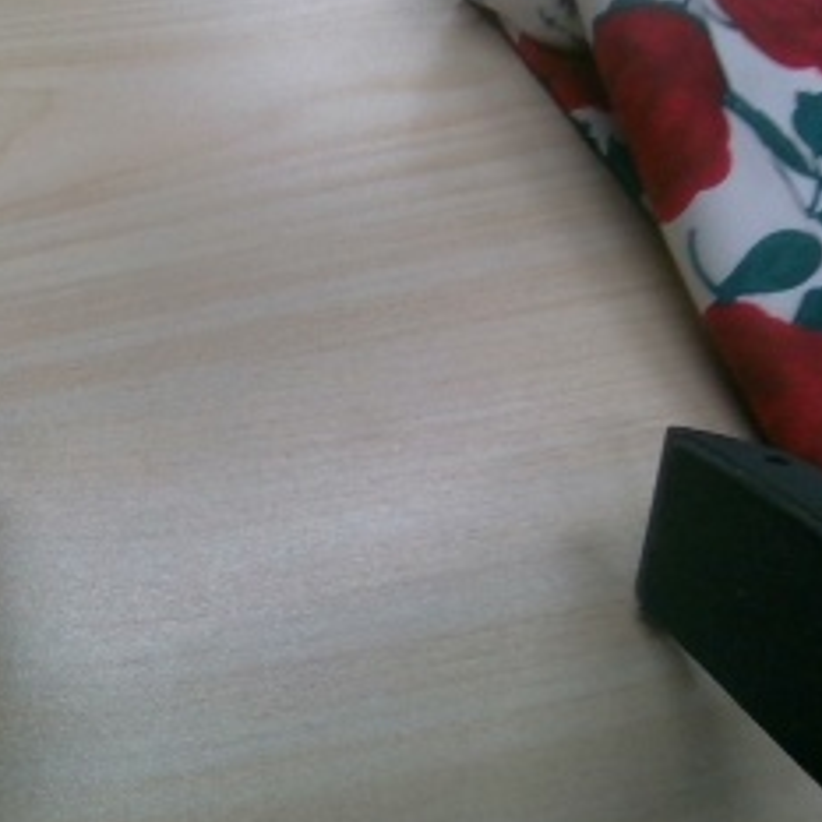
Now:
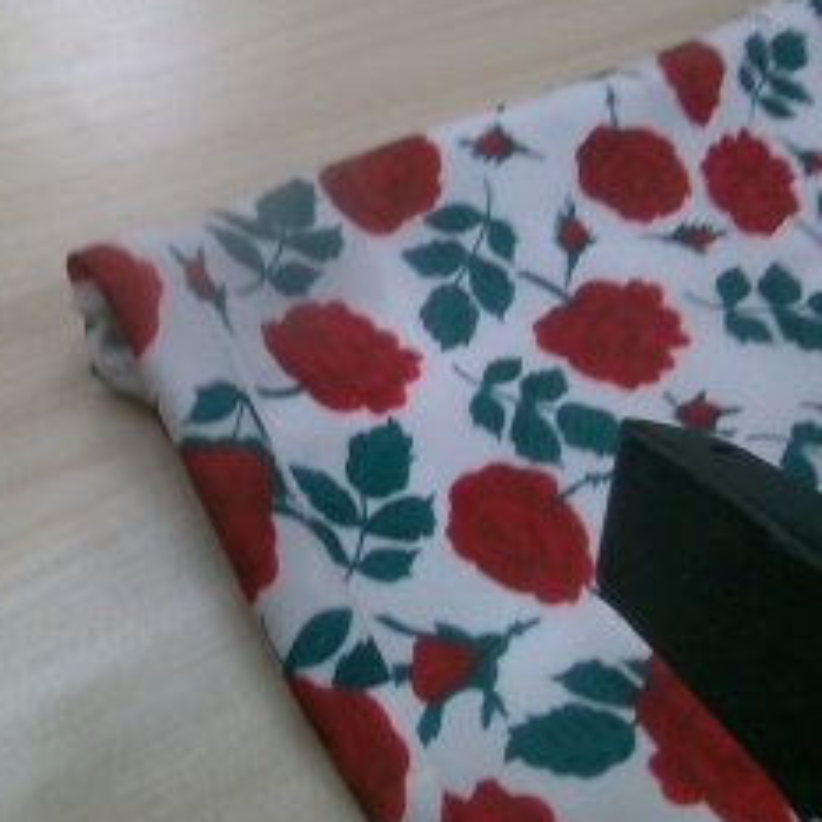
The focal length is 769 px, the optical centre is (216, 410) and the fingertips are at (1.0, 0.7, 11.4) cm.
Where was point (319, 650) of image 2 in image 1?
[777, 276]
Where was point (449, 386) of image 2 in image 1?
out of view
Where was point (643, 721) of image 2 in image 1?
out of view
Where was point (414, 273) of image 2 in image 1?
out of view
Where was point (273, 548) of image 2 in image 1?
[725, 143]
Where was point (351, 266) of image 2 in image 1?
out of view
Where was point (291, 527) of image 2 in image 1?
[745, 132]
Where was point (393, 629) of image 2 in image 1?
out of view
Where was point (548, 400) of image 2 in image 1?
out of view
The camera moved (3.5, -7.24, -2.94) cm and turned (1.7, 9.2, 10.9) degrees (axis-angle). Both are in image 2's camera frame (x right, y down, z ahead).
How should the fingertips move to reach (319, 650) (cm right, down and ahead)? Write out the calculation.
Same point in image 1: (777, 276)
Lens distortion: small
Without the rotation = (777, 276) rotated by (-1.7, -9.2, -10.9) degrees = (576, 228)
Parallax in y = 228 - 650 = -422 px
Pixels from centre = 228 - 410 = -182 px
Depth = (focal length * move down - pixels from centre * move ahead) / parallax = (769 * (-7.24) - (-182) * (-2.94)) / (-422) = (-5567.56 - 535.08) / (-422) = -6102.64 / (-422) = 14.5 cm
Right of the camera = (x - centre x) * depth / focal length = (319 - 216) * 14.5 / 769 = 1.9 cm
Down from the camera = (y - centre y) * depth / focal length = (650 - 410) * 14.5 / 769 = 4.5 cm
From the fingertips = (right, down, depth) - fingertips = (1.9, 4.5, 14.5) - (1.0, 0.7, 11.4) = (0.9, 3.8, 3.1) cm
Between the fingers? no
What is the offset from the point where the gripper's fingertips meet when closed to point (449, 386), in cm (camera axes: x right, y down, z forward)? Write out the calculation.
Same point in image 1: out of view, so can't triangulate
Depth: about 18.3 cm
Right of the camera = (x - centre x) * depth / focal length = (449 - 216) * 18.3 / 769 = 5.5 cm
Down from the camera = (y - centre y) * depth / focal length = (386 - 410) * 18.3 / 769 = -0.6 cm
From the fingertips = (right, down, depth) - fingertips = (5.5, -0.6, 18.3) - (1.0, 0.7, 11.4) = (4.5, -1.3, 6.9) cm
Between the fingers? no
